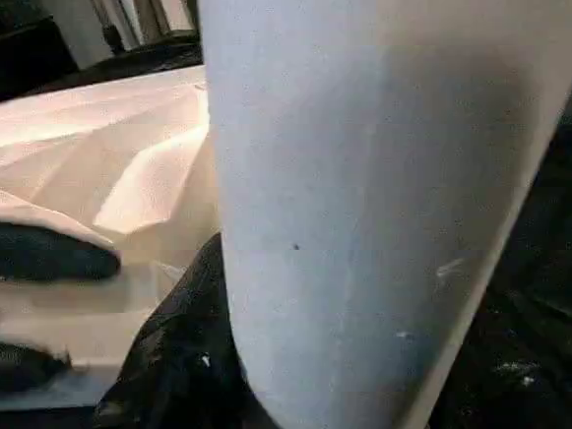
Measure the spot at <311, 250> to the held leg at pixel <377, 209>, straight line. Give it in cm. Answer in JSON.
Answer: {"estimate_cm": 1.1}
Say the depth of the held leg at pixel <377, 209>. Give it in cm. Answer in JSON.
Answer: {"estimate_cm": 4.8}
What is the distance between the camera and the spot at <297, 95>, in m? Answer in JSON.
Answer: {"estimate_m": 0.044}
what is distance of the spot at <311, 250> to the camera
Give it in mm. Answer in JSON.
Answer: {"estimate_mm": 52}
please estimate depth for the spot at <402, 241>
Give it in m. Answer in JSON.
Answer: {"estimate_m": 0.049}
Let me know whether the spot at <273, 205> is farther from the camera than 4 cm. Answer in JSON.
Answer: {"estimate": true}
